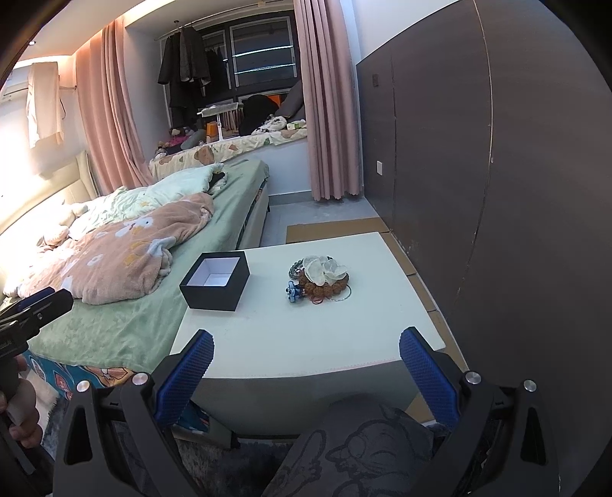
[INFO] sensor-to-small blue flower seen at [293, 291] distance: 415 mm
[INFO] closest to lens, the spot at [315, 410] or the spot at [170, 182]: The spot at [315, 410]
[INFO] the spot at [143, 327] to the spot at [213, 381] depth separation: 90 mm
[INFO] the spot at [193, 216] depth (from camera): 782 mm
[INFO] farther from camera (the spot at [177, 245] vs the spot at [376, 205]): The spot at [376, 205]
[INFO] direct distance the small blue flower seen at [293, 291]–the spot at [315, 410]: 234 mm
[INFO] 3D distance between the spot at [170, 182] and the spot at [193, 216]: 478 mm
